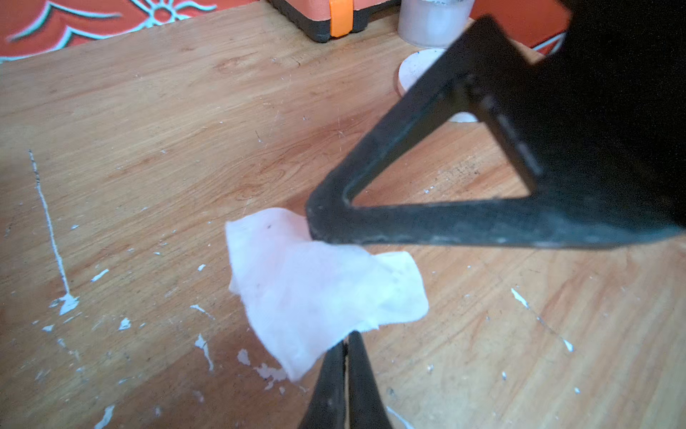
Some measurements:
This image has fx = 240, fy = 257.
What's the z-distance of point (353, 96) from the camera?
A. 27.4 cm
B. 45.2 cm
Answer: A
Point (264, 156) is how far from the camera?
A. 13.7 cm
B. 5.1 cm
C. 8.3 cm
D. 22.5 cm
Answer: D
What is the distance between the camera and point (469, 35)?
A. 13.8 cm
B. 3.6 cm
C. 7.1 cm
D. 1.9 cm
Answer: C
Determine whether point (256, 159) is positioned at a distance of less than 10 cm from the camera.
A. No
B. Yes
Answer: A
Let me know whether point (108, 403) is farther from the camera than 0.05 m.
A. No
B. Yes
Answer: B
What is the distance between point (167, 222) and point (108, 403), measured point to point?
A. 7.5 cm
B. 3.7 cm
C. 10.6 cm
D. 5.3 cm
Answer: C
